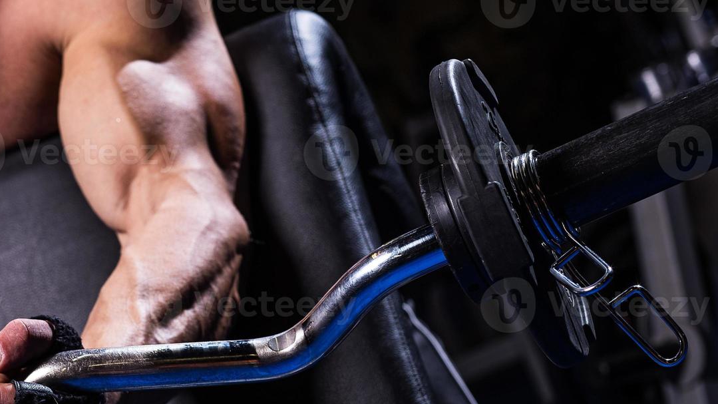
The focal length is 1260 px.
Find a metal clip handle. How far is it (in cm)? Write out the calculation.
Position in the image: (637, 334)
Edge pixels: (597, 295), (682, 361)
Size in pixels = sqrt((682 - 597)^2 + (361 - 295)^2) = 108 px
Physical size ≈ 6.0 cm
Depth = focal length * physical size / size in pixels = 1260 * 6.0 / 108 = 70.0 cm
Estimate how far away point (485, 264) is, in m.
0.668
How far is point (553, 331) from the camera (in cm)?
69.5
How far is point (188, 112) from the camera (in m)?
1.004
